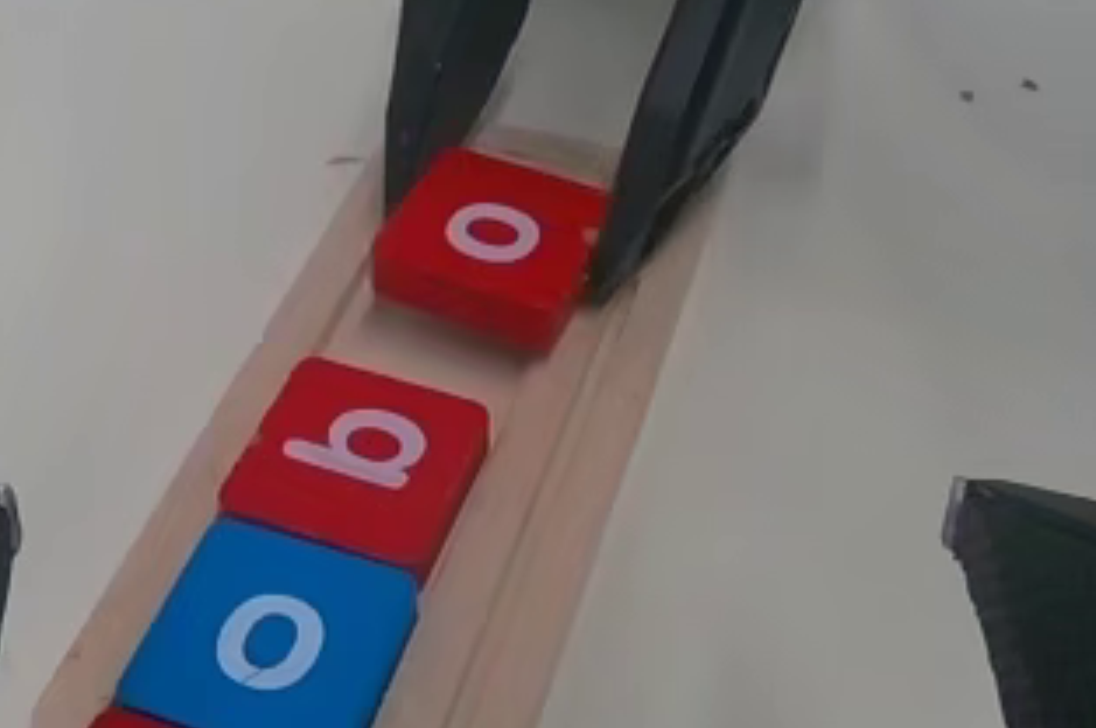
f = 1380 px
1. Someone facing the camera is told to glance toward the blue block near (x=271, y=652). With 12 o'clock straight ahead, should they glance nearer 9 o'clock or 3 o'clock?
3 o'clock
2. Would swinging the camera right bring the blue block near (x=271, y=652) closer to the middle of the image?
no
